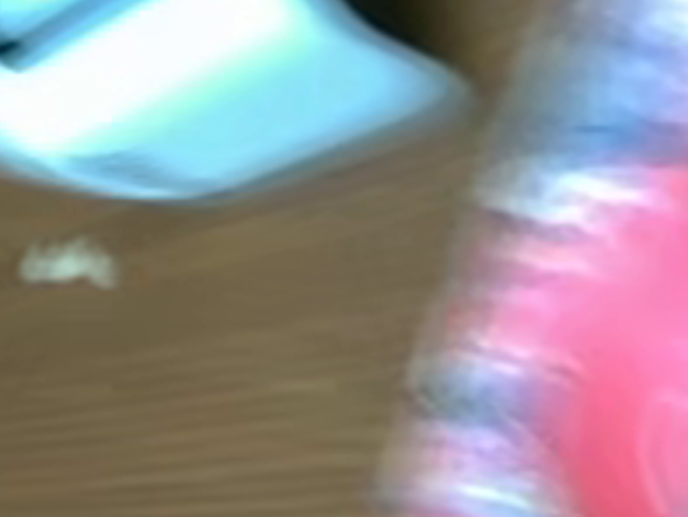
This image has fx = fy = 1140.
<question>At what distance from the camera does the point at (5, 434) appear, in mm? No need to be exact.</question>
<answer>333 mm.</answer>
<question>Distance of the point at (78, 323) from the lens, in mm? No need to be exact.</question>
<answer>312 mm.</answer>
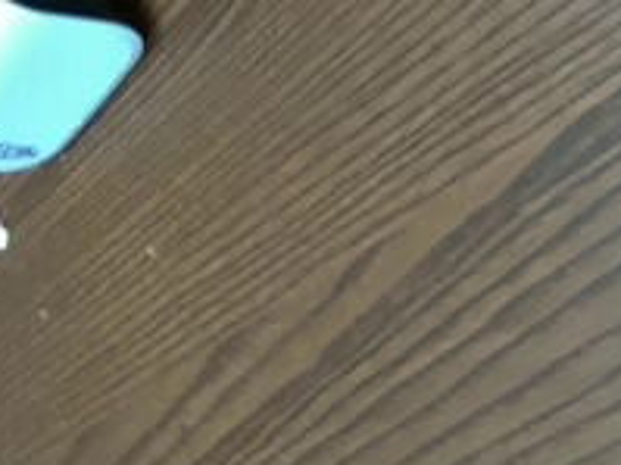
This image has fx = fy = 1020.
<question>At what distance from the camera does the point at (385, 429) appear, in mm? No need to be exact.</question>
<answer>314 mm.</answer>
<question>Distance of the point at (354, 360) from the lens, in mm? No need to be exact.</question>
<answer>317 mm.</answer>
